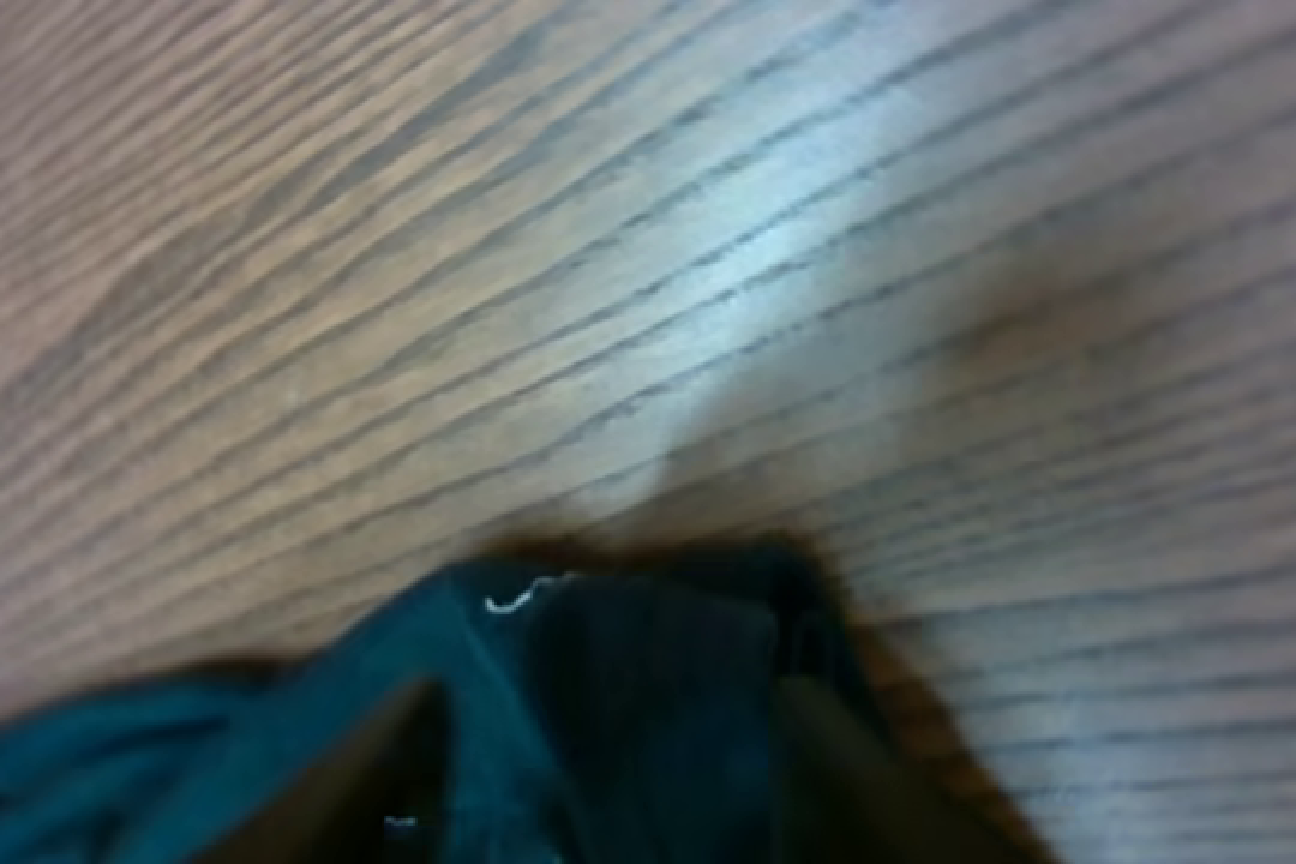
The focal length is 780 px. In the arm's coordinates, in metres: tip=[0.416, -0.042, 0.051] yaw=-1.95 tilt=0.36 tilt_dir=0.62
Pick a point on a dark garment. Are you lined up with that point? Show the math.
Dark garment: at (606, 673)
Going straight down, the gripper lands at: (672, 595)
Error right in the image: about -0.008 m
Error up in the image: about -0.010 m
Image right, in the arm's axes = (cos(yaw), sin(yaw)) = (cos(-1.95), sin(-1.95)) = (-0.370, -0.929)
Image up, in the arm's axes = (-sin(yaw), cos(yaw)) = (0.929, -0.370)
Move = error right * image right + error up * image up = -0.008 * (-0.370, -0.929) + (-0.010) * (0.929, -0.370) = (-0.006, 0.011) m
Target = tip + move = (0.416, -0.042) + (-0.006, 0.011) = (0.410, -0.031) m
Distance to move = sqrt((-0.006)^2 + 0.011^2) = 0.013 m
Lined up (within 0.02 m)? 0.013 < 0.02, so yes
